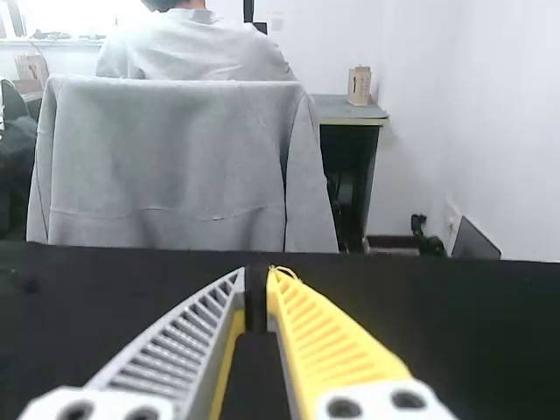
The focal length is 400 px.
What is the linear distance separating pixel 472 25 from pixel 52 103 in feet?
4.735

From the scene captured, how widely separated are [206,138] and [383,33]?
180.9 centimetres

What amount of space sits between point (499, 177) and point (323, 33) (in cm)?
122.3

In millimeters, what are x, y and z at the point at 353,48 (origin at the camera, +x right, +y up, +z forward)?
(436, 831, 2114)

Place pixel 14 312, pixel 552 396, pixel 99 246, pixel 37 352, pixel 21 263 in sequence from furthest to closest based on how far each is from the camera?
pixel 99 246 > pixel 21 263 > pixel 14 312 > pixel 37 352 > pixel 552 396

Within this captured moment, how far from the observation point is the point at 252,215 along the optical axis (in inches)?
28.68

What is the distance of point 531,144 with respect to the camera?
1161mm

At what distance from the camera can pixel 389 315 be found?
0.494 m

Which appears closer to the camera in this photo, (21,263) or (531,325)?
(531,325)

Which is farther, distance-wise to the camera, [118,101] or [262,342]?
[118,101]

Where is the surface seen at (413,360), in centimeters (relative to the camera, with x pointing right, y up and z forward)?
(15.2, -16.6, 42.6)

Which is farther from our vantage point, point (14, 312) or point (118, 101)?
point (118, 101)

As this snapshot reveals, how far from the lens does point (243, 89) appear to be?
0.649 meters

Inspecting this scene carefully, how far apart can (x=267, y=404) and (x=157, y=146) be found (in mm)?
452

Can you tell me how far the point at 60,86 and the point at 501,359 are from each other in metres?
0.706

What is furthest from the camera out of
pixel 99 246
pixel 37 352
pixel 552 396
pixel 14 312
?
pixel 99 246

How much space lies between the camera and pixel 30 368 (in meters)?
0.419

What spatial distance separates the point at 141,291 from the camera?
1.774 ft

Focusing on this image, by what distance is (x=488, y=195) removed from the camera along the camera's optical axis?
4.504 feet

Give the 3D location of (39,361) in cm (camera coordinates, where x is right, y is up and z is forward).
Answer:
(-24.8, -16.8, 42.8)

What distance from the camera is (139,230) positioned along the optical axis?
0.717 meters

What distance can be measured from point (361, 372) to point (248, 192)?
63.1cm

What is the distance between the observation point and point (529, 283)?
551 mm
